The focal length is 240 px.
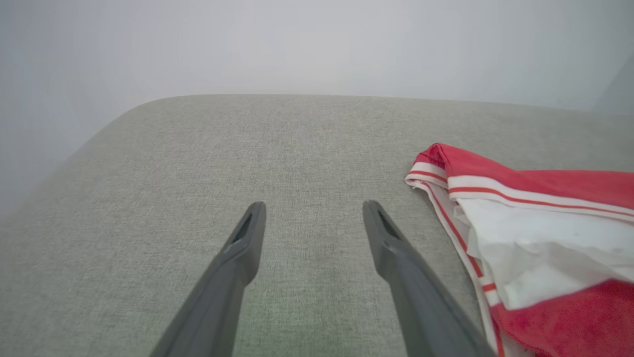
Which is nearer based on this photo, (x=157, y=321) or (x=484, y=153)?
(x=157, y=321)

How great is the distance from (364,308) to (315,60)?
49.4cm

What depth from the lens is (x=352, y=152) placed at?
0.831ft

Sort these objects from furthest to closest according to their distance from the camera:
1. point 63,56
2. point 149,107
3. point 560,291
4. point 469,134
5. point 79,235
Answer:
point 63,56
point 149,107
point 469,134
point 79,235
point 560,291

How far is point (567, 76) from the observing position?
0.548m

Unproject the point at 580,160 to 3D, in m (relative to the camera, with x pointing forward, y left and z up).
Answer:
(0.245, -0.277, 0.008)

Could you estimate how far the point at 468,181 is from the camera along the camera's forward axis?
0.577 ft

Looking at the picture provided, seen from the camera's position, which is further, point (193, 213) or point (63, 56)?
point (63, 56)

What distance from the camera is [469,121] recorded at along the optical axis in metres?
0.310

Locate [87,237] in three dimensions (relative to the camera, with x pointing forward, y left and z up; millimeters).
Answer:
(185, 176, -54)

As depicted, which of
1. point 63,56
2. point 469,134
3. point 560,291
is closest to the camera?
point 560,291

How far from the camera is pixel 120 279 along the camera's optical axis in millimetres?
158

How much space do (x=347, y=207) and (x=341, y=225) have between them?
0.018m

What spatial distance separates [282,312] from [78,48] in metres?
0.693

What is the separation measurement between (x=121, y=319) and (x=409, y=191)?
0.718 ft

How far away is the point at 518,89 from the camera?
1.861 feet

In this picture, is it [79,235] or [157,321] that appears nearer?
[157,321]

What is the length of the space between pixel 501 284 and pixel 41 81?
0.886 metres

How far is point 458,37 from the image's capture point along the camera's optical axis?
498 mm

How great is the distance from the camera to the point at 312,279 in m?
0.157

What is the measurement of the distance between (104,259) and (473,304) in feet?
0.810

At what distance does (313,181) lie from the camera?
0.222 m

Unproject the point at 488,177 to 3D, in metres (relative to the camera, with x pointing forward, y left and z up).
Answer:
(0.178, -0.127, -0.007)
